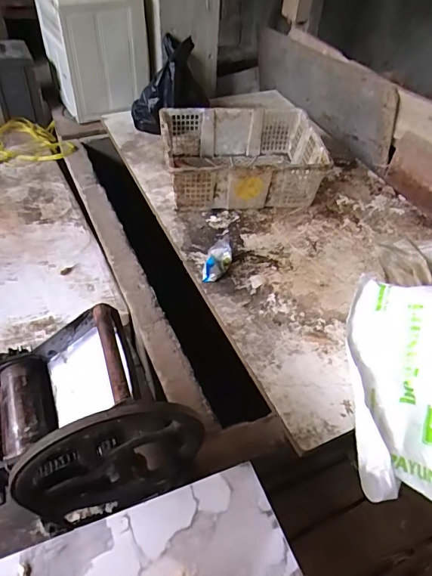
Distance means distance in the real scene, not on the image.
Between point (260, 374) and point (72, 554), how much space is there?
52.3cm

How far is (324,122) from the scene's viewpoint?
171.8 cm

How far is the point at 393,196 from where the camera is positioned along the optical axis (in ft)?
4.704

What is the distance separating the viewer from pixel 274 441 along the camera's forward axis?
877mm

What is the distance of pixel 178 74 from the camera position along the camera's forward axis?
1467 millimetres

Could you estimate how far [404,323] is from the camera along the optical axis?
0.887 metres

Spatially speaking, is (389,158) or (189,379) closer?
(189,379)

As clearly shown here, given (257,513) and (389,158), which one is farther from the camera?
(389,158)

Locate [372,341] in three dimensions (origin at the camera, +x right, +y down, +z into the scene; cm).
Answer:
(32.2, 10.9, 91.1)

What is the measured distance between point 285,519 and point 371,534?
0.591 ft

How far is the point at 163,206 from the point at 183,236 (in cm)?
16.7

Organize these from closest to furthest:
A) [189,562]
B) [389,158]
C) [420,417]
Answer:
[189,562]
[420,417]
[389,158]

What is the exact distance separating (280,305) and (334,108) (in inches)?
36.02

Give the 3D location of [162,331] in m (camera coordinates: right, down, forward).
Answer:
(-0.126, 0.103, 1.053)

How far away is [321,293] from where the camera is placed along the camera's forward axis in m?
1.138

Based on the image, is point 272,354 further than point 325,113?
No

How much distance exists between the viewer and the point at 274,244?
125.7 centimetres

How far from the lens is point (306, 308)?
1097mm

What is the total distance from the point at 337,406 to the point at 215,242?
1.732 feet

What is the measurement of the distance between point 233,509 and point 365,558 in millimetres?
487

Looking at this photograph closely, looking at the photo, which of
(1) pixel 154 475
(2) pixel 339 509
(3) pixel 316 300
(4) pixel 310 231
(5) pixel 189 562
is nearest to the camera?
(5) pixel 189 562

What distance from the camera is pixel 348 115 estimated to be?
1583 millimetres

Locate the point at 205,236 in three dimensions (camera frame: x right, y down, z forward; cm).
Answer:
(-2.9, -14.9, 128.0)
